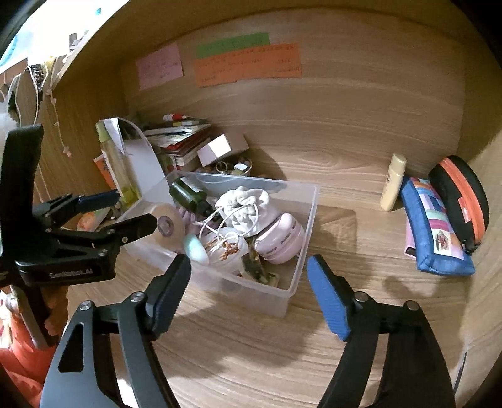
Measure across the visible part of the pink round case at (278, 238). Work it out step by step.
Actual size ≈ 4.4 cm
Edges: (269, 228), (295, 255)
Size in the image = √((295 - 269)² + (255 - 228)²) = 37 px
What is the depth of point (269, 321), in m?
0.181
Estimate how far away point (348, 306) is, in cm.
6.7
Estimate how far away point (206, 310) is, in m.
0.198
